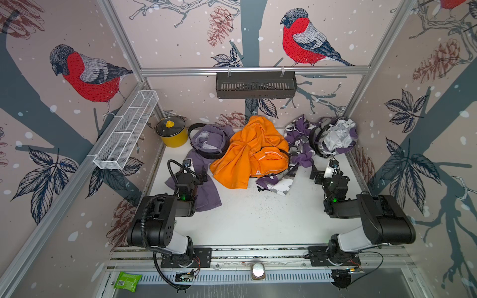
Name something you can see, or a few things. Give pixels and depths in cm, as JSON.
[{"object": "black hanging basket", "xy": [236, 85], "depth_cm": 108.2}, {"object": "white wire mesh shelf", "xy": [124, 131], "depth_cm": 79.1}, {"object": "green wipes packet", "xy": [125, 281], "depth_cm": 68.8}]
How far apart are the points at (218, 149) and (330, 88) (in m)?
0.745
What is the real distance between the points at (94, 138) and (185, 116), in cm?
56.3
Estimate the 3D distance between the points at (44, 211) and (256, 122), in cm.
92.5
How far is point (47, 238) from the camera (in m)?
0.482
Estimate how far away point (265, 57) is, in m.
0.932
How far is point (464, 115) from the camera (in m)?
0.521
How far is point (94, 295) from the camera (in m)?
0.677
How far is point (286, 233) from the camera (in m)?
0.812
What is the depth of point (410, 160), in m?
0.709
